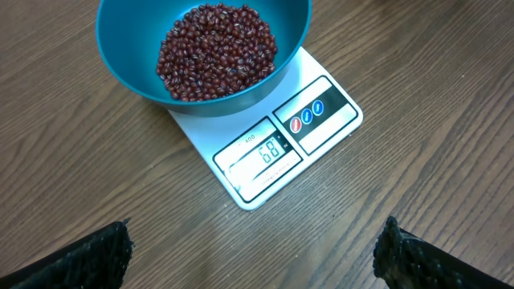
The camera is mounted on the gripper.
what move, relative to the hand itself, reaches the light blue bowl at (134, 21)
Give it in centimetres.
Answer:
left 11.2, up 7.0, forward 19.0
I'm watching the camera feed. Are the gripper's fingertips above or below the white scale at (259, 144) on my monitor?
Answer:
below
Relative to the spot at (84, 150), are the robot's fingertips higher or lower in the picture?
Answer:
lower
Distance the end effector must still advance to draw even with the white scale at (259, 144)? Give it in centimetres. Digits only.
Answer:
15.4
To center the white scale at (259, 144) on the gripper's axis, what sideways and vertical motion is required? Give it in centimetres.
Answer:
right 0.2, down 3.7
